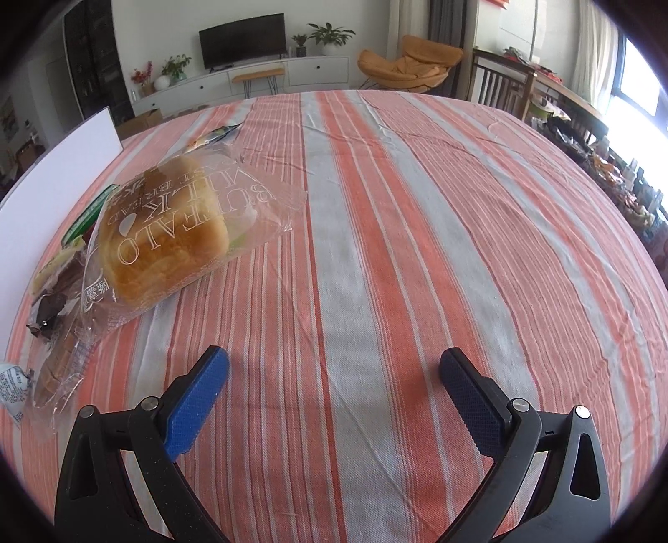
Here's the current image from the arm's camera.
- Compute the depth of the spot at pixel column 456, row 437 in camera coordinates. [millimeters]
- The depth is 87 millimeters.
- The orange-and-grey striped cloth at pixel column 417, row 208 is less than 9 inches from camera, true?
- yes
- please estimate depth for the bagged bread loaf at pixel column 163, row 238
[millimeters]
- About 92 millimeters from the camera.
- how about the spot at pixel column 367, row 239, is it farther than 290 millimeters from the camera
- no
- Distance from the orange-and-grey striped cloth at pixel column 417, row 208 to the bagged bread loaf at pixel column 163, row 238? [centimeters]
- Roughly 16.2 centimeters in a straight line.
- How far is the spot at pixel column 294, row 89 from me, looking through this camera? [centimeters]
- Somewhere near 202.6 centimeters.
